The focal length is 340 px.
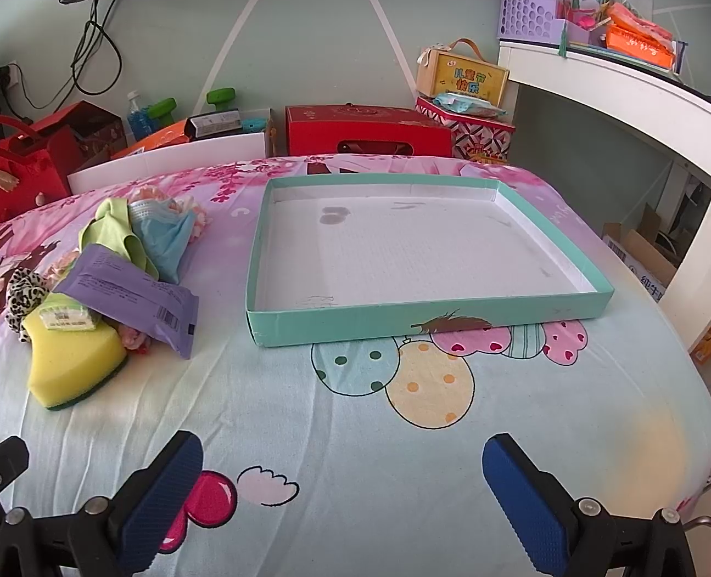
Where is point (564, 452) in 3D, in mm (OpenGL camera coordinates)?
(126, -91, -154)

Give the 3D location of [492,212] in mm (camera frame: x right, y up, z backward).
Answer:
(166, 97, -384)

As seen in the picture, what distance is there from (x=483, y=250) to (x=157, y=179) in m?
0.480

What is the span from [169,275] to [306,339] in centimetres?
13.1

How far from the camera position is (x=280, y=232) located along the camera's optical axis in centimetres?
31.9

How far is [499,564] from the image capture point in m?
0.108

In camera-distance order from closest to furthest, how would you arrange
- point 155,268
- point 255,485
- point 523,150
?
point 255,485
point 155,268
point 523,150

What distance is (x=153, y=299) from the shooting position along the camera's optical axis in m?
0.190

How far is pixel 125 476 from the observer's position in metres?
0.128

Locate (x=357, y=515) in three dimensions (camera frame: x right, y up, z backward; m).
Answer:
(0.002, -0.103, -0.130)

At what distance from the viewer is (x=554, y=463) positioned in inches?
5.88

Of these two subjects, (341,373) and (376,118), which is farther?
(376,118)

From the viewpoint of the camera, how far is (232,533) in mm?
117

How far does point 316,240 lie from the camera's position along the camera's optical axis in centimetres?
30.9

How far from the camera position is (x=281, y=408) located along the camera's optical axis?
0.174m

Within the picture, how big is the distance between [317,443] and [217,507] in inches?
2.43

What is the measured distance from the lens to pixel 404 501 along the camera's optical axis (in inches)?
5.36

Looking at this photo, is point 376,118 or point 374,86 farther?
point 374,86

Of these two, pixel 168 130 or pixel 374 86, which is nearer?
pixel 168 130

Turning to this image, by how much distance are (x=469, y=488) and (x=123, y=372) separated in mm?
222

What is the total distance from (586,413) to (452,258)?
0.174m

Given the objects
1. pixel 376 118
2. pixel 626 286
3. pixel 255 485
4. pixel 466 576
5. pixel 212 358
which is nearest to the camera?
pixel 466 576

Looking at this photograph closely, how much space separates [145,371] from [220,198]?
0.263m
